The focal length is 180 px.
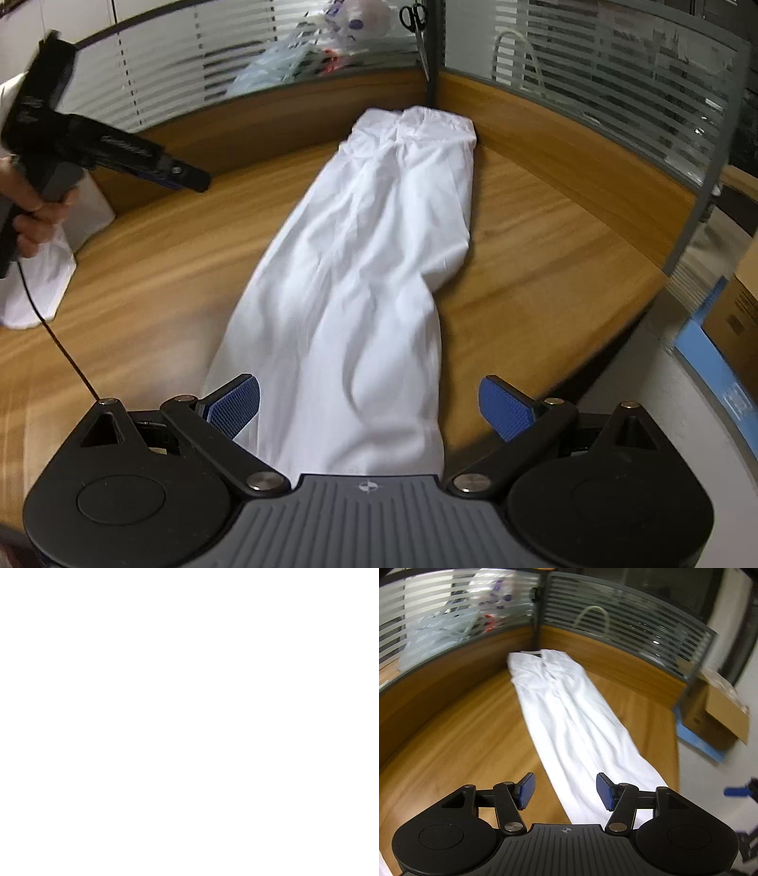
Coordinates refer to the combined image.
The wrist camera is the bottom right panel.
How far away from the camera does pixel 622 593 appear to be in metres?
0.382

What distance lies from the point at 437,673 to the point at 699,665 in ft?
2.276

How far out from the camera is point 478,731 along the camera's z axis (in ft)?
1.097

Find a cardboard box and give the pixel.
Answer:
[722,710]

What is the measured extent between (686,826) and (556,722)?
1.033 feet

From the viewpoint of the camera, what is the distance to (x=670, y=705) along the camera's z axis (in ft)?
1.753

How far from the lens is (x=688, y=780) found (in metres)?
0.727

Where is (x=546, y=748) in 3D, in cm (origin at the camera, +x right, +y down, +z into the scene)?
(-3.6, 2.8, 31.1)

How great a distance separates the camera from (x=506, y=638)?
44.2cm

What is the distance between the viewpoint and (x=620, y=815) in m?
0.066

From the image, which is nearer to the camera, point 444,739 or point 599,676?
point 444,739

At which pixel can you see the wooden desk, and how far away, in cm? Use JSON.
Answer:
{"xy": [462, 733], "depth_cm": 31.9}

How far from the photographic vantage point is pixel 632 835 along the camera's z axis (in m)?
0.056

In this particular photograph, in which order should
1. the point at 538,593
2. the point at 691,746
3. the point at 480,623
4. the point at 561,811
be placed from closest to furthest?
the point at 561,811 < the point at 480,623 < the point at 538,593 < the point at 691,746

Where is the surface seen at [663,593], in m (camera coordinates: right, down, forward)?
(0.268, -0.384, 0.324)

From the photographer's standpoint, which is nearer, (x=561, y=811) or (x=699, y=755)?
(x=561, y=811)

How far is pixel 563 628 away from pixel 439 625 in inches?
16.22

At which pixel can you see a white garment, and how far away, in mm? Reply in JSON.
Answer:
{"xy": [568, 715], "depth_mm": 373}

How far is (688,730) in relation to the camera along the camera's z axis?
1.938 feet

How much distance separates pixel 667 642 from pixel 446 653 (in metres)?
0.585
